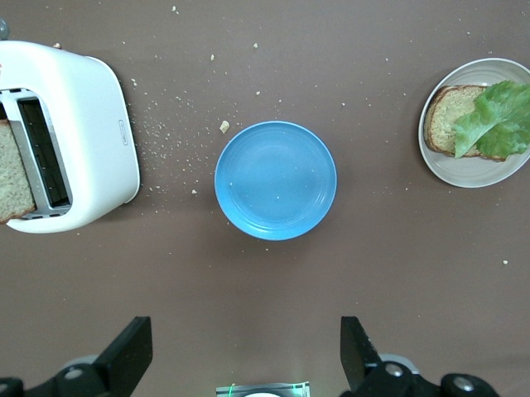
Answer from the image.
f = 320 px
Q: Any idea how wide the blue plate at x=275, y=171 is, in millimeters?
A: 198 millimeters
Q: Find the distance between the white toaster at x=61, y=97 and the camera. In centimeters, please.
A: Looks like 35.7 centimeters.
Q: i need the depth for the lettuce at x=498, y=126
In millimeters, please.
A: Looks like 484 millimeters.
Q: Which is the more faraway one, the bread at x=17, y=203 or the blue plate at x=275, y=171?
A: My answer is the blue plate.
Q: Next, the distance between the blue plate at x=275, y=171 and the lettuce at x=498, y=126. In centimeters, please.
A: 34.8 centimeters
